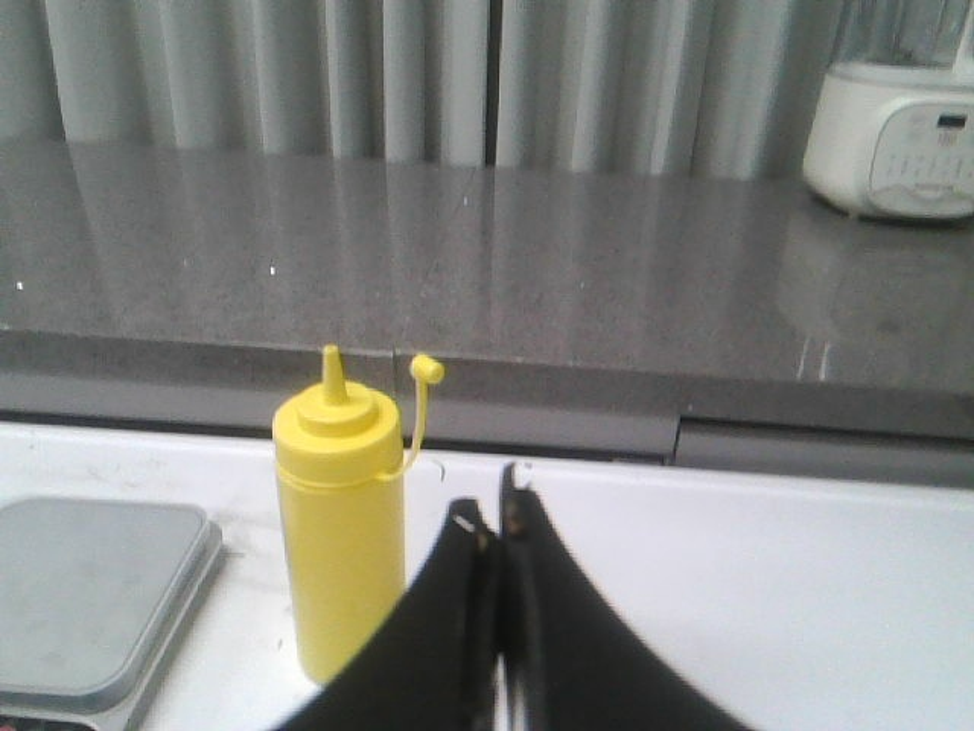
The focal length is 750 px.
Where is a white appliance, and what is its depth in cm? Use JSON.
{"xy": [894, 137], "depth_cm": 85.4}
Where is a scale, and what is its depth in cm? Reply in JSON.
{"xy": [92, 602], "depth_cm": 41.4}
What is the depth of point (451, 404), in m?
0.602
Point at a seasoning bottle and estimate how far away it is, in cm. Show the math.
Position in the image: (343, 520)
Opposite edges: (278, 502), (404, 525)
Size in the image = sqrt((404 - 278)**2 + (525 - 502)**2) = 128 px
Real size ~ 6.4 cm
Distance = focal length * real size / size in the image = 750 * 6.4 / 128 = 37.5 cm
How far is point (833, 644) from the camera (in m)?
0.455
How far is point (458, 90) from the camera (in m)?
1.096
